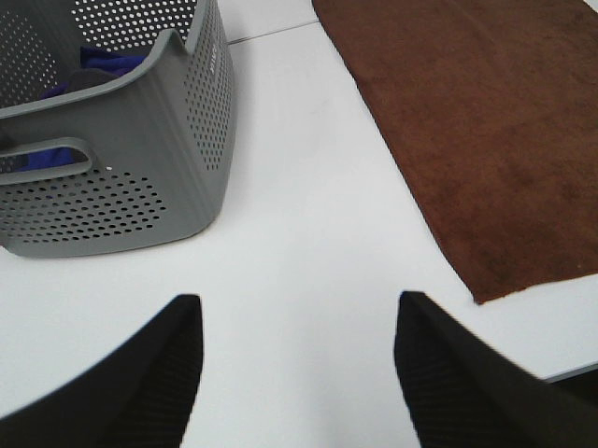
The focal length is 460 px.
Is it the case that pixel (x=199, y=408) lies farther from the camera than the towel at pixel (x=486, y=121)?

No.

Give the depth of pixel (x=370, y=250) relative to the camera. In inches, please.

16.7 in.

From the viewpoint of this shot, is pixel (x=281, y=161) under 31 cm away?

No.

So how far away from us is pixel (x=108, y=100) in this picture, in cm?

31.6 cm.

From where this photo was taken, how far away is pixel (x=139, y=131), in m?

0.345 m.

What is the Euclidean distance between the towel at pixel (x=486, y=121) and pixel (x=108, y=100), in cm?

38.4 cm.

